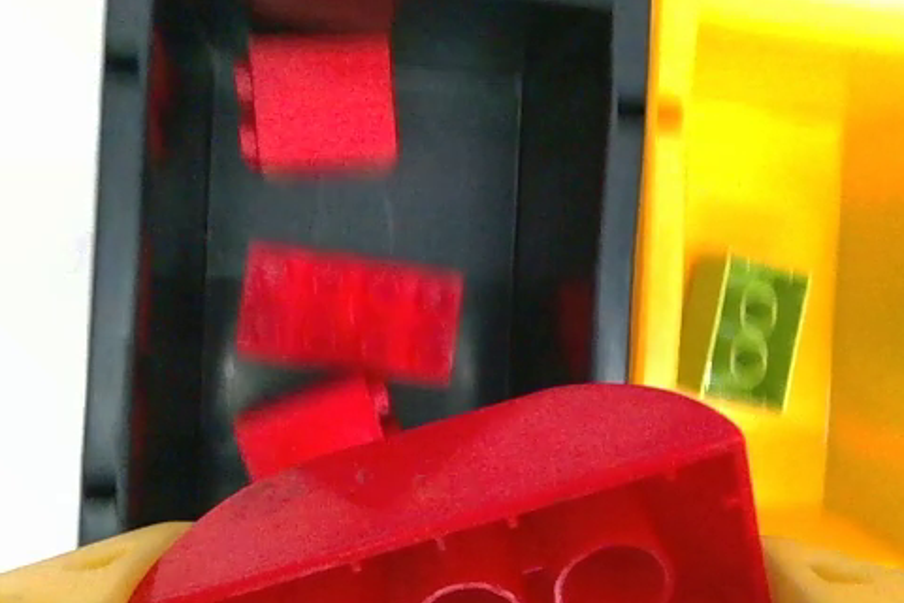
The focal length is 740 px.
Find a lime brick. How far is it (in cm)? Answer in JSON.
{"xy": [746, 328], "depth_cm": 23.9}
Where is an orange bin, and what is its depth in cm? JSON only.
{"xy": [876, 181], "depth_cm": 25.0}
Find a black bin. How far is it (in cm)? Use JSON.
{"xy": [130, 219], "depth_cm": 15.4}
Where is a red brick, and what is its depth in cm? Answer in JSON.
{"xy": [460, 570], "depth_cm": 7.9}
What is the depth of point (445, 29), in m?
0.196
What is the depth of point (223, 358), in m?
0.232
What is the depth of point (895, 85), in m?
0.214
